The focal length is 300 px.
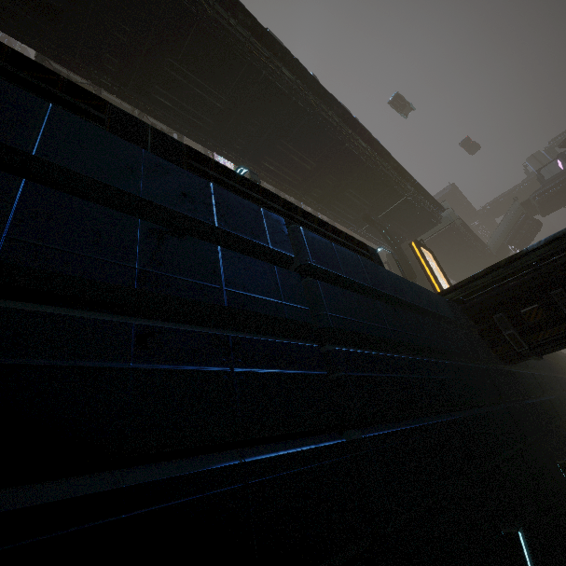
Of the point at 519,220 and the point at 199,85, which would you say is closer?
the point at 199,85

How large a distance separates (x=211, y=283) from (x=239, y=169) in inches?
397

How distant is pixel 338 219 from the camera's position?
22.5 m

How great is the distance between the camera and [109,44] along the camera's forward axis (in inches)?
431

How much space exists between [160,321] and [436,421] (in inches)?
157

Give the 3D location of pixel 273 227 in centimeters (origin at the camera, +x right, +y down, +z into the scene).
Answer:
(-12, -72, 386)

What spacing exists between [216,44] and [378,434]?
1425 centimetres

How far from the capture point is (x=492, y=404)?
6.86m

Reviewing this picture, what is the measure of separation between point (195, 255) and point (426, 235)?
26.9 m

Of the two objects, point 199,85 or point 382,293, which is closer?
point 382,293

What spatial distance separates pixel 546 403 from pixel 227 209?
12567 millimetres

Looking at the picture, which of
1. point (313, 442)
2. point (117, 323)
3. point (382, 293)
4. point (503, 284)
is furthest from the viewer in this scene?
point (503, 284)

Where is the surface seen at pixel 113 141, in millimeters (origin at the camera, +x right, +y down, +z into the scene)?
(-1555, -1299, 2718)

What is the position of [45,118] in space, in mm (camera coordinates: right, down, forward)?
(-1878, -1297, 2341)

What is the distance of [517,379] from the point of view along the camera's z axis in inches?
354

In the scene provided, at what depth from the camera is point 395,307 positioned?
532 centimetres

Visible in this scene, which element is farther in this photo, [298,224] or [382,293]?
[298,224]

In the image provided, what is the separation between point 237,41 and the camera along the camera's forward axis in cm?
1166

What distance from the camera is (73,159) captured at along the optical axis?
7.61 feet

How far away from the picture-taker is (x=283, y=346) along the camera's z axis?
2.85 meters

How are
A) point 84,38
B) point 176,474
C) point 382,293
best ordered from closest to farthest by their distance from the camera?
point 176,474, point 382,293, point 84,38

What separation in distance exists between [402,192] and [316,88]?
978cm

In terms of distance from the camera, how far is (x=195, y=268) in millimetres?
2597
